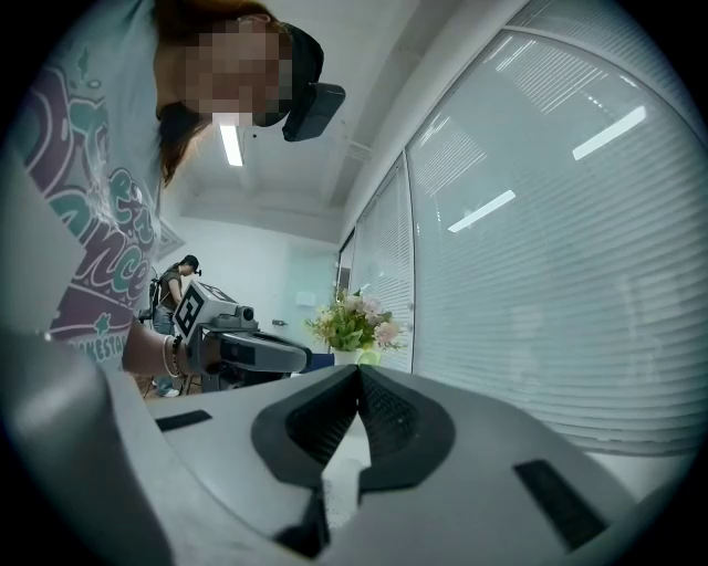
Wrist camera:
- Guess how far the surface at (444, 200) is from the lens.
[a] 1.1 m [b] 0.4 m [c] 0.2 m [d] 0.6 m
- [d] 0.6 m
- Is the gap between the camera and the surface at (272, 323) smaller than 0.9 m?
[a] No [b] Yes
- [a] No
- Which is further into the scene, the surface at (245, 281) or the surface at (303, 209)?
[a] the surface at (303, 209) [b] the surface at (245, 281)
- [a] the surface at (303, 209)
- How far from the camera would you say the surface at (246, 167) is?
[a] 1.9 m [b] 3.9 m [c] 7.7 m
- [a] 1.9 m
